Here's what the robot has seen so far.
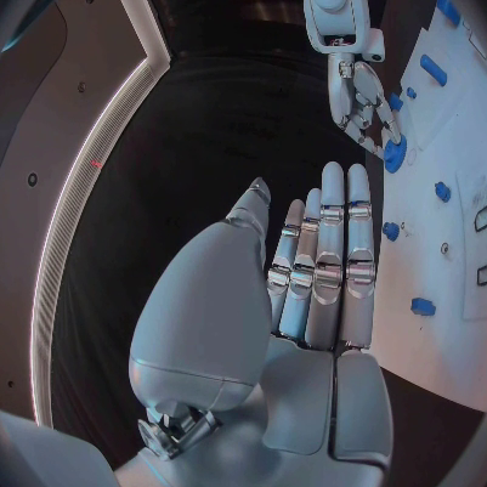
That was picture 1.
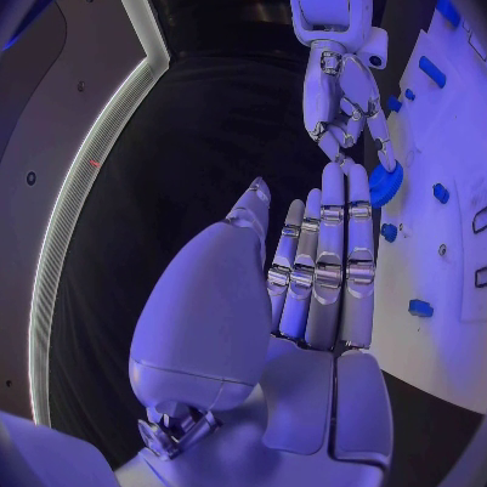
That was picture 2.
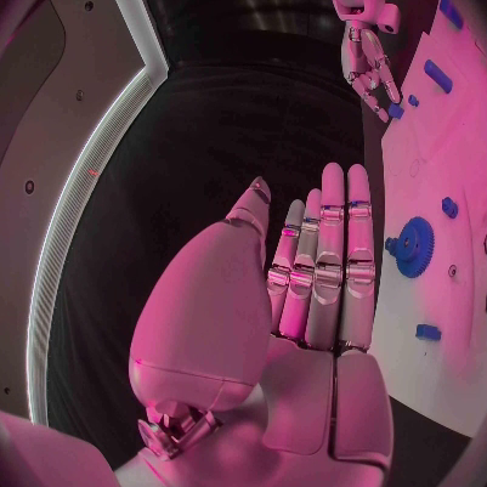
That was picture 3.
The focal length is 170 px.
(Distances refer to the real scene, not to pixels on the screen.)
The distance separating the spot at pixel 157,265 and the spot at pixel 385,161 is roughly 77.2 cm.
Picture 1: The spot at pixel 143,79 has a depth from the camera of 94.0 cm.
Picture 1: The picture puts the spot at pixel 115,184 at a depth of 78.5 cm.
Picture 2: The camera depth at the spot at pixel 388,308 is 16.2 cm.
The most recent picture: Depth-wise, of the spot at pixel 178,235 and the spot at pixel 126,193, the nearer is the spot at pixel 178,235.
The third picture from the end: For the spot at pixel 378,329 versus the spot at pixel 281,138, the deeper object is the spot at pixel 281,138.
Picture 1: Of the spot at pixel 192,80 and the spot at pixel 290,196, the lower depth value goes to the spot at pixel 290,196.
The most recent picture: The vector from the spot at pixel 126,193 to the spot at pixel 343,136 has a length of 116.5 cm.
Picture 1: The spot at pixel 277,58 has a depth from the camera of 88.5 cm.
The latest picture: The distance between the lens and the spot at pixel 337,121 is 69.0 cm.
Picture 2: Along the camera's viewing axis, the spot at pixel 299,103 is 73.6 cm out.
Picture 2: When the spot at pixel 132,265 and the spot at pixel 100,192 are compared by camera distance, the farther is the spot at pixel 100,192.
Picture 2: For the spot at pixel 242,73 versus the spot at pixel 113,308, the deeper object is the spot at pixel 242,73.
